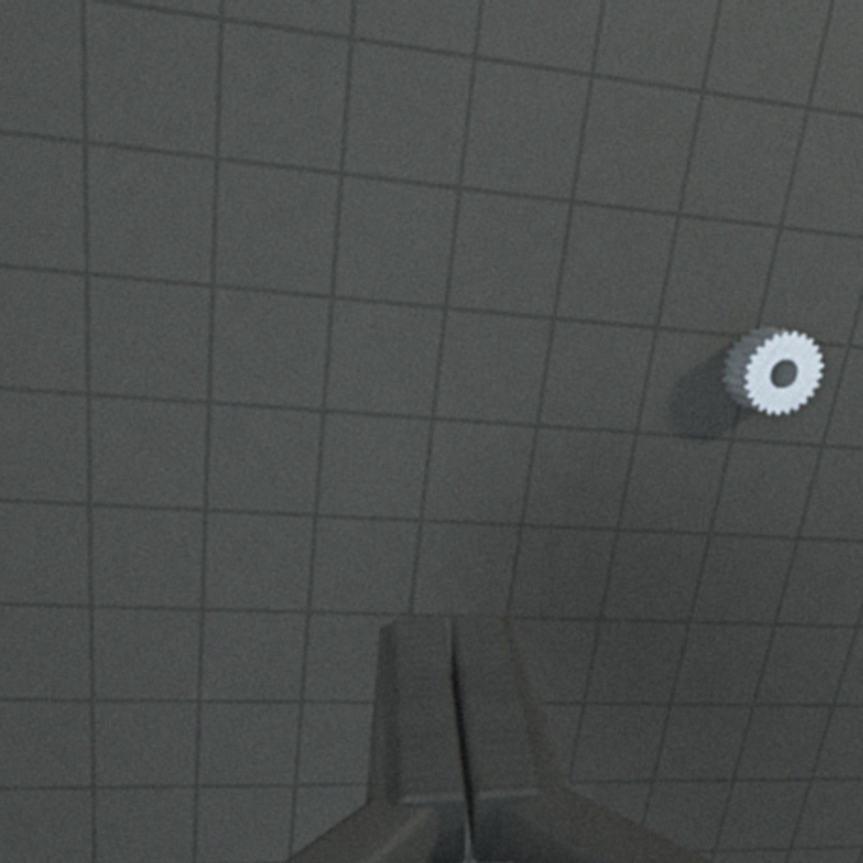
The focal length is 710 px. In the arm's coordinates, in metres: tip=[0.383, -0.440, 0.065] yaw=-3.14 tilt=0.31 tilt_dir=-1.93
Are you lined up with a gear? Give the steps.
Gear: at (787, 376)
Going straight down, the gripper lands at: (390, 493)
Gap right in the picture ≈ 0.100 m
Gap up in the picture ≈ 0.023 m
Picture right, in the arm's axes = (cos(yaw), sin(yaw)) = (cos(-3.14), sin(-3.14)) = (-1.000, -0.002)
Picture up, in the arm's axes = (-sin(yaw), cos(yaw)) = (0.002, -1.000)
Move = gap right * picture right + gap up * picture up = 0.100 * (-1.000, -0.002) + 0.023 * (0.002, -1.000) = (-0.100, -0.023) m
Target = tip + move = (0.383, -0.440) + (-0.100, -0.023) = (0.283, -0.463) m
Distance to move = sqrt((-0.100)^2 + (-0.023)^2) = 0.103 m
Lined up (within 0.02 m)? 0.103 >= 0.02, so no
